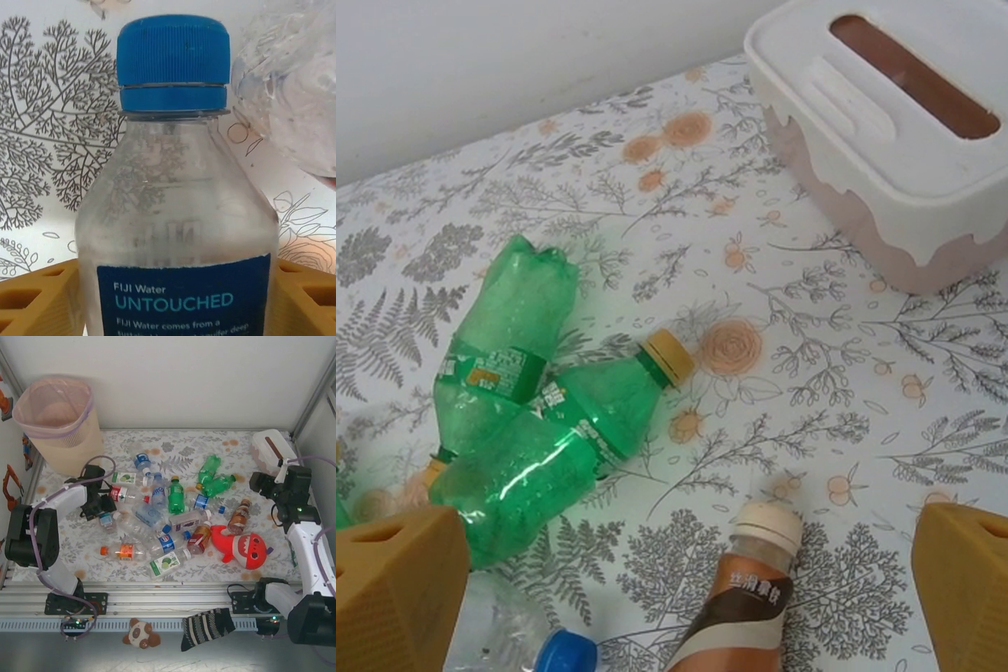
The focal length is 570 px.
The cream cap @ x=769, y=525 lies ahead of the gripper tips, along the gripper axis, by 12.8 cm.
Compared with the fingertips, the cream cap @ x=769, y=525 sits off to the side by 3.8 cm to the right.
